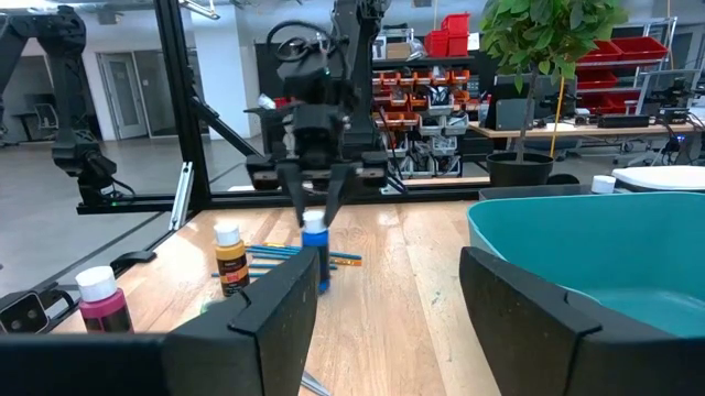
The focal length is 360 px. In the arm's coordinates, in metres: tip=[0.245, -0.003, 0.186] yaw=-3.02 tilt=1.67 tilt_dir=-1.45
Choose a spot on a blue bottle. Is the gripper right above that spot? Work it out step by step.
Blue bottle: pixel (314, 235)
Spot straight below the gripper: below the picture
Error right in the picture ≈ -0.060 m
Error up in the picture ≈ 0.282 m
Picture right, in the arm's axes = (cos(yaw), sin(yaw)) = (cos(-3.02), sin(-3.02)) = (-0.993, -0.121)
Picture up, in the arm's axes = (-sin(yaw), cos(yaw)) = (0.121, -0.993)
Move = error right * picture right + error up * picture up = -0.060 * (-0.993, -0.121) + 0.282 * (0.121, -0.993) = (0.094, -0.273) m
New position = tip + move = (0.245, -0.003) + (0.094, -0.273) = (0.339, -0.276) m
Distance to move = sqrt(0.094^2 + (-0.273)^2) = 0.289 m
Lined up (within 0.02 m)? 0.289 >= 0.02, so no
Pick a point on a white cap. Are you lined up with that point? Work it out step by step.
White cap: pixel (96, 282)
Spot straight below the gripper: below the picture
Error right in the picture ≈ -0.201 m
Error up in the picture ≈ 0.132 m
Picture right, in the arm's axes = (cos(yaw), sin(yaw)) = (cos(-3.02), sin(-3.02)) = (-0.993, -0.121)
Picture up, in the arm's axes = (-sin(yaw), cos(yaw)) = (0.121, -0.993)
Move = error right * picture right + error up * picture up = -0.201 * (-0.993, -0.121) + 0.132 * (0.121, -0.993) = (0.216, -0.107) m
New position = tip + move = (0.245, -0.003) + (0.216, -0.107) = (0.461, -0.110) m
Distance to move = sqrt(0.216^2 + (-0.107)^2) = 0.241 m
Lined up (within 0.02 m)? 0.241 >= 0.02, so no
